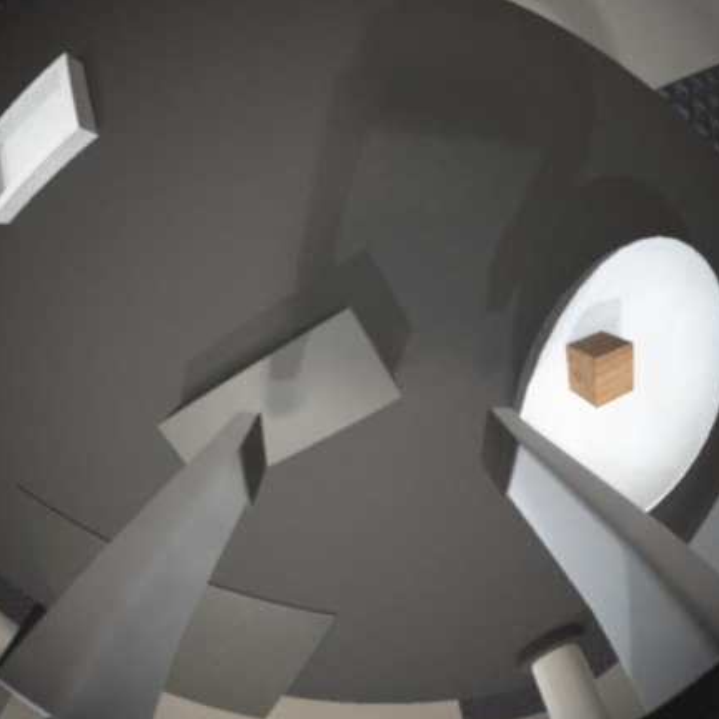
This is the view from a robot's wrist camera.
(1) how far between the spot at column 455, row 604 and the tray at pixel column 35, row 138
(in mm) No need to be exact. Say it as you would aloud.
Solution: Four hundred fifty-eight millimetres
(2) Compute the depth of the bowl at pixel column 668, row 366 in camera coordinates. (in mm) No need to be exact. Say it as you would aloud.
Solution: One hundred seventy-three millimetres
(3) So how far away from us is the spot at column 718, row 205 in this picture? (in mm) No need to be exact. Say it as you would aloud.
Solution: One hundred fifty-two millimetres
